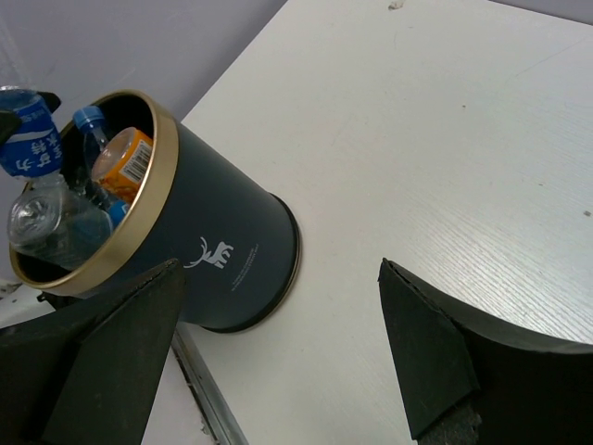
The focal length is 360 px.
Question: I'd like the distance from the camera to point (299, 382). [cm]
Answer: 46.9 cm

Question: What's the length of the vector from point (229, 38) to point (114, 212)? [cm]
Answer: 59.6 cm

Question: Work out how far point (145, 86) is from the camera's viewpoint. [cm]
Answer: 76.7 cm

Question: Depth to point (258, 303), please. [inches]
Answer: 19.3 in

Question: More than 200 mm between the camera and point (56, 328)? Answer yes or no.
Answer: no

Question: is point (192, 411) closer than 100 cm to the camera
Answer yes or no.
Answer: yes

